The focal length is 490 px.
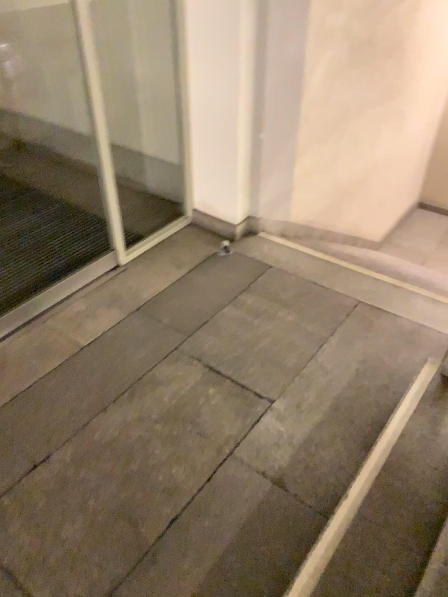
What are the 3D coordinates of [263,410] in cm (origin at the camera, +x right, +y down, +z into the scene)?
(17, 50, 208)

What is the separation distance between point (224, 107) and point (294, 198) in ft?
3.97

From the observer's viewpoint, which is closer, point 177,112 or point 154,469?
point 154,469

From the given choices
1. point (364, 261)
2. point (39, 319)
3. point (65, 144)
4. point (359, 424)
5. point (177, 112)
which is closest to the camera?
point (359, 424)

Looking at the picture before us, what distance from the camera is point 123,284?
2.78 meters

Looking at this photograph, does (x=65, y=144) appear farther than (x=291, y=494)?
Yes

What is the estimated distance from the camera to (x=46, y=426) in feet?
6.60

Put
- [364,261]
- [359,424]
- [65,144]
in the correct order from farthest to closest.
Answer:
[65,144] → [364,261] → [359,424]

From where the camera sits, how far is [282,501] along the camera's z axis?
1.75 m

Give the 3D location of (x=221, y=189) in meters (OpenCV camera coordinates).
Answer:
(-0.01, -0.64, 3.05)

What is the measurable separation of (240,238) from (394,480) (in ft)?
6.27

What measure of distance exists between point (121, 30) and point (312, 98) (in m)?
1.39

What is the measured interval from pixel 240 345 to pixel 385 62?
9.94 ft

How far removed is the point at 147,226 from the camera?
131 inches

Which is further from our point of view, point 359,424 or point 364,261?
point 364,261

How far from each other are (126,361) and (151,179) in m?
1.60

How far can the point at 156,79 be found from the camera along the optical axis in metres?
3.09

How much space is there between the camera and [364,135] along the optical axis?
4465 mm

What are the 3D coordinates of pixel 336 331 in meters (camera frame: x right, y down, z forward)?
(0.57, 0.20, 2.47)

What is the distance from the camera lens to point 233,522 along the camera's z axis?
1.69 meters

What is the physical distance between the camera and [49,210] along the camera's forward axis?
354 centimetres

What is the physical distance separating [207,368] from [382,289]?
1125mm

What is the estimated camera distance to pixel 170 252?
3.05 m
